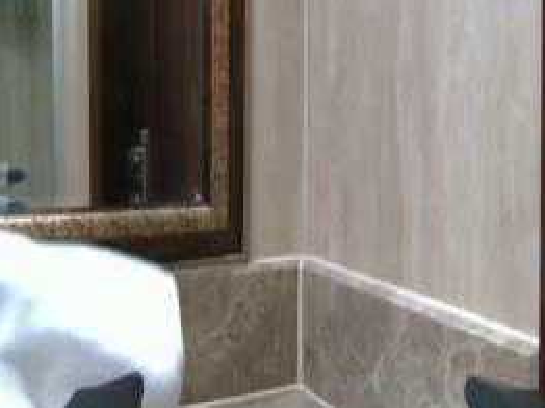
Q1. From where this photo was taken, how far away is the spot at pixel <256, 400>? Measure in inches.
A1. 29.6

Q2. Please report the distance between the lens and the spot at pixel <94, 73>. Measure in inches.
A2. 64.1

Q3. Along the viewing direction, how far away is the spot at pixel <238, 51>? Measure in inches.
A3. 29.2

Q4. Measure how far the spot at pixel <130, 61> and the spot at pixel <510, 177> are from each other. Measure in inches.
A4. 50.1

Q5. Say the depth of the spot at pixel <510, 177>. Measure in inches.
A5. 20.3

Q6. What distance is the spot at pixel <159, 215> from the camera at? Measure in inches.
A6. 28.3

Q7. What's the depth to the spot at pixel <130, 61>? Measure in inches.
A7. 64.8

